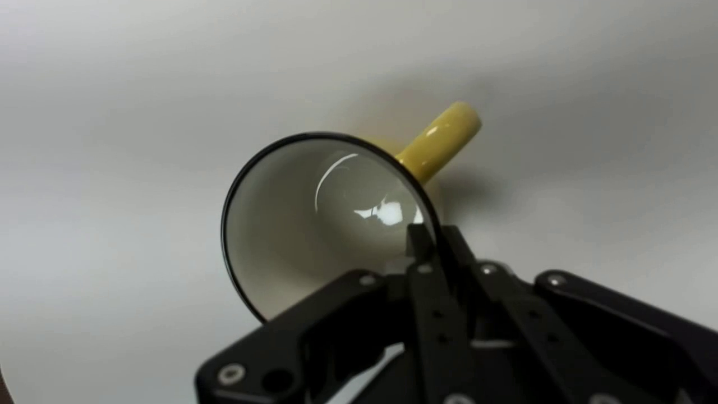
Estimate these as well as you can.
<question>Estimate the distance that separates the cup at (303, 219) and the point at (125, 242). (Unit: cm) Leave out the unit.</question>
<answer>17.4</answer>
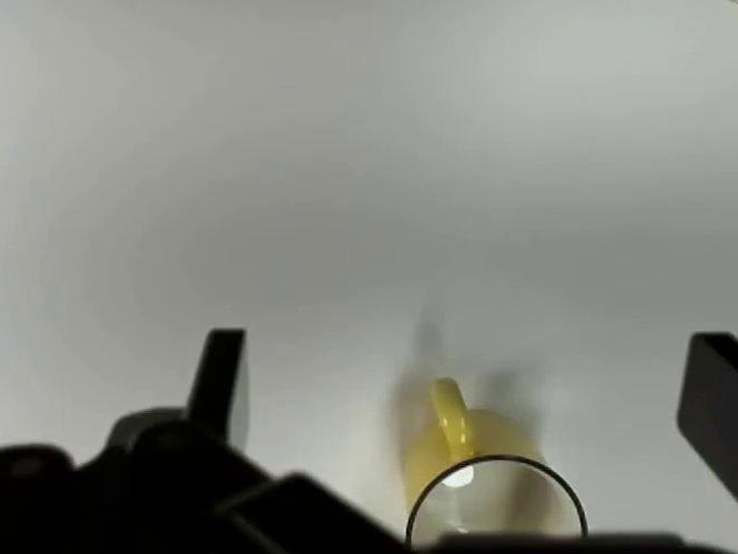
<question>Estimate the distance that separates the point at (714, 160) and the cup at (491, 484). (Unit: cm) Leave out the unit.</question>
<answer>23.6</answer>
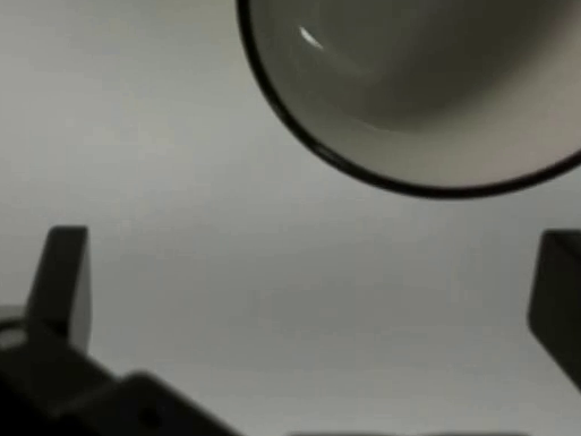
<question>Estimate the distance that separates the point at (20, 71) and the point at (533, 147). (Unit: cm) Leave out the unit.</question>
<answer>15.2</answer>
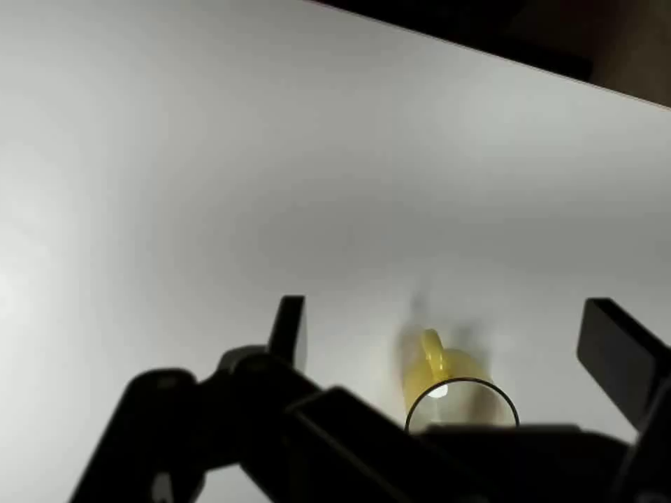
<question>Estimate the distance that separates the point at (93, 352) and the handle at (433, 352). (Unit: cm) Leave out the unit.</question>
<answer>34.2</answer>
